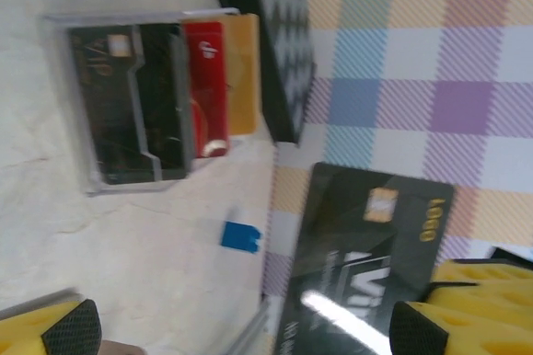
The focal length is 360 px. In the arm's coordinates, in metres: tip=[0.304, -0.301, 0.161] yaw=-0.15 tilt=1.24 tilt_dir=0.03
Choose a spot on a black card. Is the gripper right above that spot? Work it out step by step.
Black card: at (366, 293)
Where the gripper would land: left of the image
Gap right in the image ≈ 0.039 m
Gap up in the image ≈ -0.011 m
Image right, in the arm's axes = (cos(yaw), sin(yaw)) = (cos(-0.15), sin(-0.15)) = (0.989, -0.149)
Image up, in the arm's axes = (-sin(yaw), cos(yaw)) = (0.149, 0.989)
Move = gap right × image right + gap up × image up = 0.039 × (0.989, -0.149) + (-0.011) × (0.149, 0.989) = (0.037, -0.017) m
New position = tip + move = (0.304, -0.301) + (0.037, -0.017) = (0.341, -0.318) m
Distance to move = √(0.037² + (-0.017)²) = 0.041 m
Lined up (within 0.02 m)? 0.041 ≥ 0.02, so no
